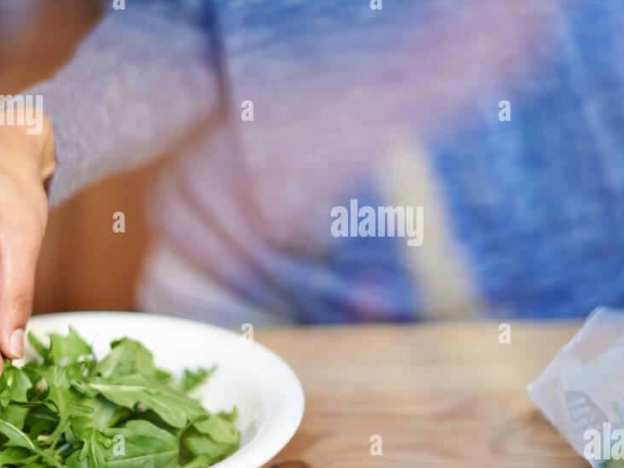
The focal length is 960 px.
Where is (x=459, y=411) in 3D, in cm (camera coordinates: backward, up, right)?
(-63, -12, 10)

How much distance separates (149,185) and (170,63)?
83 cm

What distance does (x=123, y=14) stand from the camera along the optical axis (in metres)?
0.87

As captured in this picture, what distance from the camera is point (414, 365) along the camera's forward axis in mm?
706

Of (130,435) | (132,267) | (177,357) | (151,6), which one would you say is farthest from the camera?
(132,267)

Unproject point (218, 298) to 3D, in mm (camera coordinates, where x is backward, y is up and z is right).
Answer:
(-974, -66, -94)

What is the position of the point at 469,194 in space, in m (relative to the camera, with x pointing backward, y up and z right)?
(-0.90, 0.04, 0.15)

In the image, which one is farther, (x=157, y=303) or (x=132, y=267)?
(x=132, y=267)

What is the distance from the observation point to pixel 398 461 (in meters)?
0.57

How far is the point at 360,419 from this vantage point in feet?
2.05

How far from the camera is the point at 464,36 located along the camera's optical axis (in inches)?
36.0

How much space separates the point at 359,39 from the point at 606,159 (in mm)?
264

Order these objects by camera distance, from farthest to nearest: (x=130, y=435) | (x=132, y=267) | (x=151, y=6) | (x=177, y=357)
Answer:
1. (x=132, y=267)
2. (x=151, y=6)
3. (x=177, y=357)
4. (x=130, y=435)

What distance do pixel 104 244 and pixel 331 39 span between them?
45.9 inches

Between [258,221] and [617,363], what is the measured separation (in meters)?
0.47

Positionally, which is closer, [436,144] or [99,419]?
[99,419]

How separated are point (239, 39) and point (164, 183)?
218mm

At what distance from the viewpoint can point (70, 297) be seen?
1.94 m

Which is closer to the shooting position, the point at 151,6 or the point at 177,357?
the point at 177,357

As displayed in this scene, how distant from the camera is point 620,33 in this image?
892 millimetres

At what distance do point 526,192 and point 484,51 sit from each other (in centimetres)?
14

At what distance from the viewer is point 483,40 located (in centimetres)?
91

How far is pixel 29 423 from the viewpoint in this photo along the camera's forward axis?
516 millimetres
